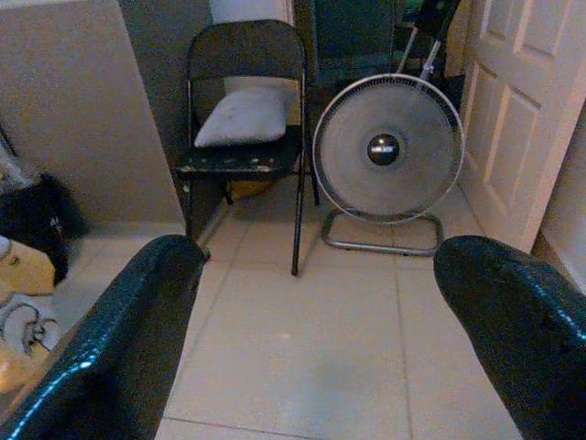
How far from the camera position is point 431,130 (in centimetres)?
105.7

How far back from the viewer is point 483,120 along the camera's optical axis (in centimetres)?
125.6

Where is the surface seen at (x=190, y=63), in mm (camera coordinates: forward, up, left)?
(1155, 478, 314)

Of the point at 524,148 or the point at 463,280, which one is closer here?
the point at 463,280

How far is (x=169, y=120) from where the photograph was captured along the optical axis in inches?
44.61

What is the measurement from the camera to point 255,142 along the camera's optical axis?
3.400 feet

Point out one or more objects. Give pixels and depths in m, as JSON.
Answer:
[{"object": "black folding chair", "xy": [242, 102], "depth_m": 1.089}]

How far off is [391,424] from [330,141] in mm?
741

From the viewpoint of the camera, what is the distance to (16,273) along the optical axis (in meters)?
0.795

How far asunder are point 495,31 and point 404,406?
1.134 meters

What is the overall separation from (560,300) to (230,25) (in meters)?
1.223

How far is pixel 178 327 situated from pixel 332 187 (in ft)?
3.468

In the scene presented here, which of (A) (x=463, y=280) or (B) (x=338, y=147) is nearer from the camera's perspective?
(A) (x=463, y=280)

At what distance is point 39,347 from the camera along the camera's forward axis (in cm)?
81.4

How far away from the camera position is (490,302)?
80 mm

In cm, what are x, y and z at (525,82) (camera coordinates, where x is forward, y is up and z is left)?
(99.0, 36.3, -62.3)

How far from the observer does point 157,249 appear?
0.087 meters

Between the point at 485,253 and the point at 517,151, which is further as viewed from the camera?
the point at 517,151
